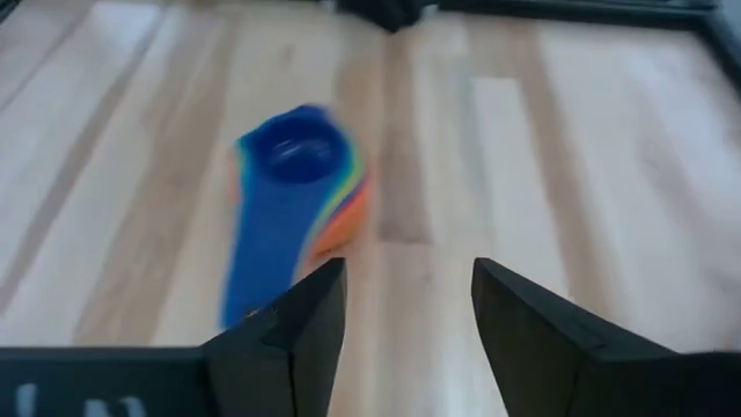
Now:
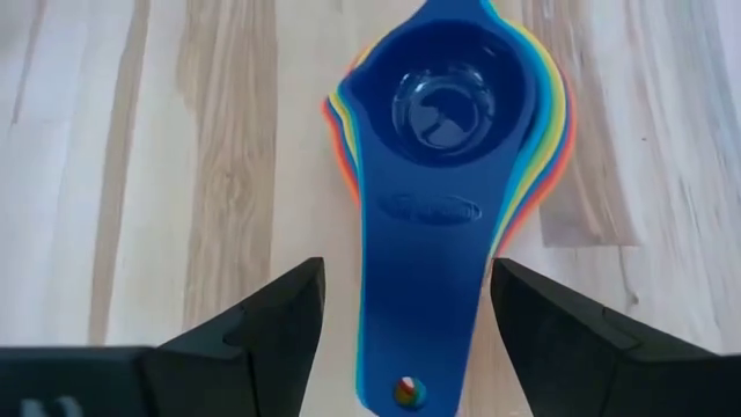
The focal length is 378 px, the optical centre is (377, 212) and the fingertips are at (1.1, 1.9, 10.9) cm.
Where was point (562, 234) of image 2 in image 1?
[389, 234]
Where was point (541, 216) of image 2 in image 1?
[377, 222]
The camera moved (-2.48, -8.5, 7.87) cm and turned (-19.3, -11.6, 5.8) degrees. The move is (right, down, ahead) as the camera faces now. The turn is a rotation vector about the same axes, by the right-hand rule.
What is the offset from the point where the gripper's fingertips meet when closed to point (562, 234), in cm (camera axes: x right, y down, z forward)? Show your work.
In image 1: (389, 234)
Lens distortion: small
With the camera's turn undone = (389, 234) rotated by (19.3, 11.6, -5.8) degrees = (465, 97)
Disparity in y = 97 - 234 = -137 px
Pixels from centre = 97 - 212 = -115 px
Depth = (focal length · move down - pixels from centre · move ahead) / disparity = (378 · (-8.5) - (-115) · 7.87) / (-137) = (-3213 - (-905.05)) / (-137) = -2307.95 / (-137) = 16.8 cm
Right of the camera = (x - centre x) · depth / focal length = (562 - 377) · 16.8 / 378 = 8.2 cm
Down from the camera = (y - centre y) · depth / focal length = (234 - 212) · 16.8 / 378 = 1.0 cm
From the fingertips = (right, down, depth) - fingertips = (8.2, 1.0, 16.8) - (1.1, 1.9, 10.9) = (7.1, -0.9, 5.9) cm
Between the fingers? no
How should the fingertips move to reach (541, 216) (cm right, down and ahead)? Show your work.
In image 1: (377, 222)
Lens distortion: small
With the camera's turn undone = (377, 222) rotated by (19.3, 11.6, -5.8) degrees = (451, 85)
Disparity in y = 85 - 216 = -131 px
Pixels from centre = 85 - 212 = -127 px
Depth = (focal length · move down - pixels from centre · move ahead) / disparity = (378 · (-8.5) - (-127) · 7.87) / (-131) = (-3213 - (-999.49)) / (-131) = -2213.51 / (-131) = 16.9 cm
Right of the camera = (x - centre x) · depth / focal length = (541 - 377) · 16.9 / 378 = 7.3 cm
Down from the camera = (y - centre y) · depth / focal length = (216 - 212) · 16.9 / 378 = 0.2 cm
From the fingertips = (right, down, depth) - fingertips = (7.3, 0.2, 16.9) - (1.1, 1.9, 10.9) = (6.2, -1.7, 6.0) cm
Between the fingers? no
